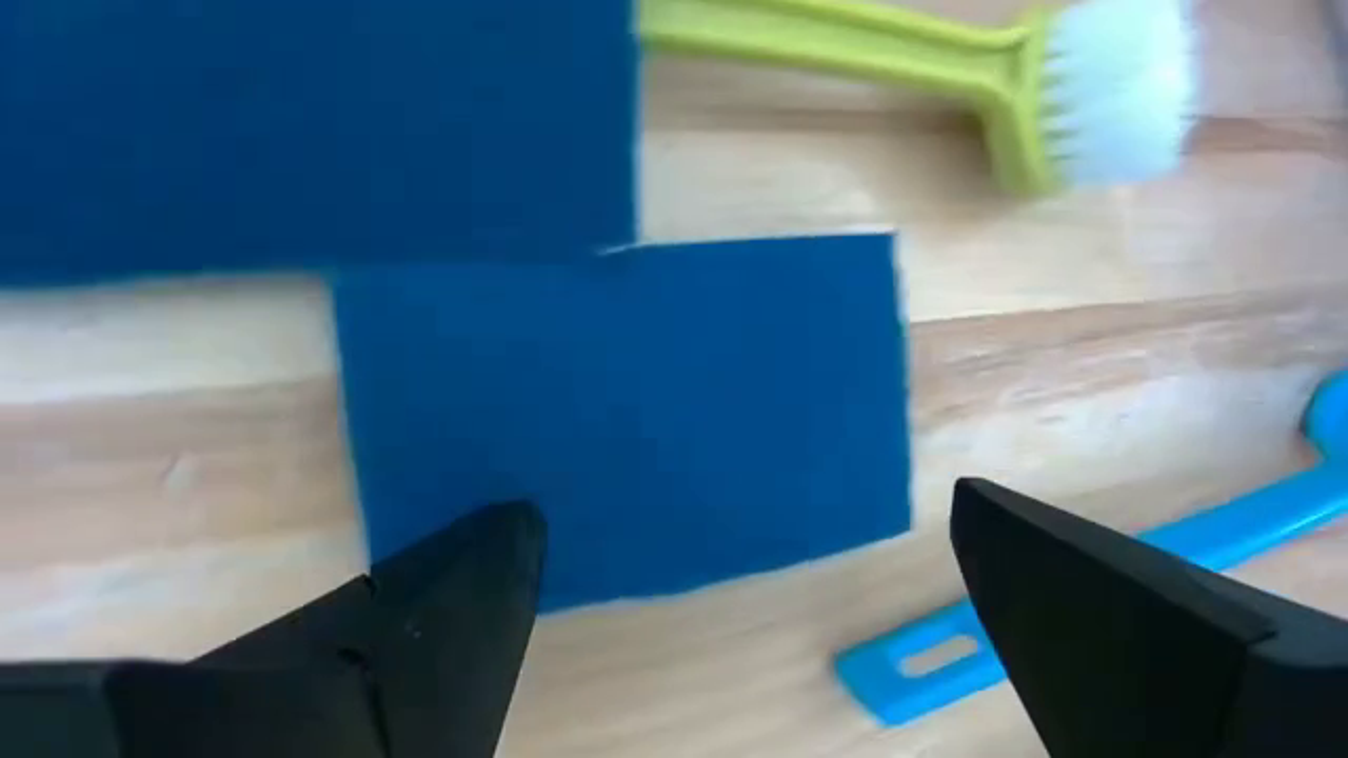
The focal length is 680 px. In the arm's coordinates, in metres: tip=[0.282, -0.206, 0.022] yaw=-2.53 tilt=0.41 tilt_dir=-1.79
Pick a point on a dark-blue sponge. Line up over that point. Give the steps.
Dark-blue sponge: pixel (630, 411)
Where the gripper would land: (696, 477)
Offset right in the image: about -0.012 m
Offset up in the image: about 0.014 m
Image right, in the arm's axes = (cos(yaw), sin(yaw)) = (cos(-2.53), sin(-2.53)) = (-0.819, -0.574)
Image up, in the arm's axes = (-sin(yaw), cos(yaw)) = (0.574, -0.819)
Move = offset right * image right + offset up * image up = -0.012 * (-0.819, -0.574) + 0.014 * (0.574, -0.819) = (0.018, -0.005) m
New position = tip + move = (0.282, -0.206) + (0.018, -0.005) = (0.300, -0.211) m
Distance to move = sqrt(0.018^2 + (-0.005)^2) = 0.019 m
Already lined up (within 0.02 m)? 0.019 < 0.02, so yes
